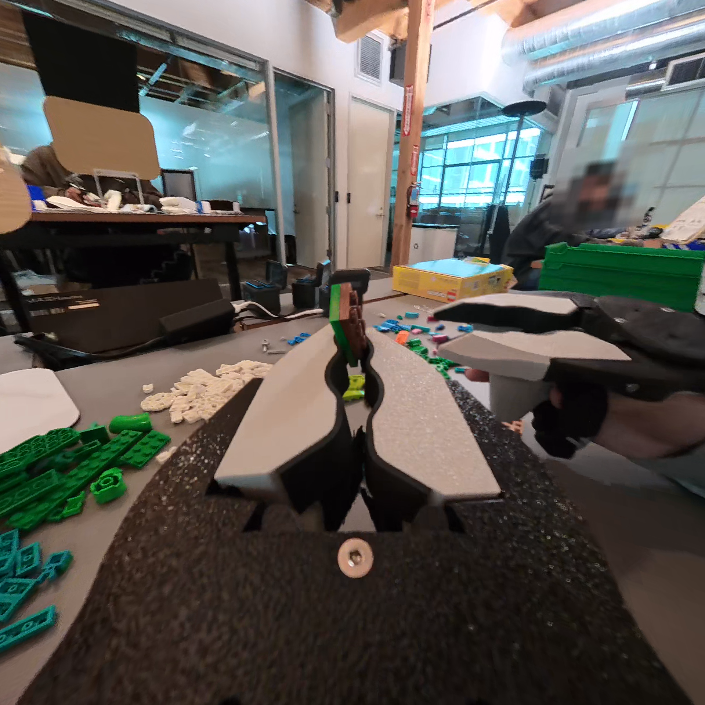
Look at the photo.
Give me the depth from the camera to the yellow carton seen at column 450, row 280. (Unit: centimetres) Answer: Approximately 64.0cm.
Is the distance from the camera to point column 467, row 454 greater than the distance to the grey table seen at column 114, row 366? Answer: No.
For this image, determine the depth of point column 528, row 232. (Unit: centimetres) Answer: Point column 528, row 232 sits about 184.1cm away.
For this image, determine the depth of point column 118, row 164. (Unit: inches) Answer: It's about 48.2in away.
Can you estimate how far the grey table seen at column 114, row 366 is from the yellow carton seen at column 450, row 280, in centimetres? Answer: Around 59.8cm.
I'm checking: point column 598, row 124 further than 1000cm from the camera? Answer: No.
